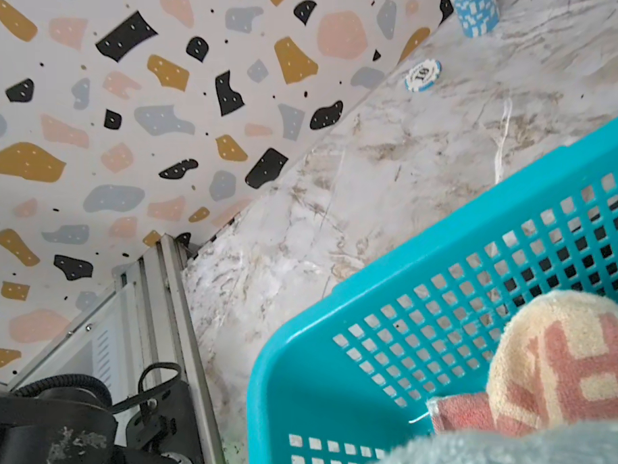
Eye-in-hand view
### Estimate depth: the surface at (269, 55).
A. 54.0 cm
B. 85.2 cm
A.

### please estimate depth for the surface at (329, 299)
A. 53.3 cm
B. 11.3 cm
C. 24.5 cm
C.

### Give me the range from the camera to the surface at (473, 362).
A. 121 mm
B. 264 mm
B.

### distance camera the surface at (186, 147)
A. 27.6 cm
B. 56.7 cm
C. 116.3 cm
B.

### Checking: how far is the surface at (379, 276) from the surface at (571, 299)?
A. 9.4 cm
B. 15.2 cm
A.

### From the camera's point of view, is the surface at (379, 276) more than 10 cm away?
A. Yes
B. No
A.

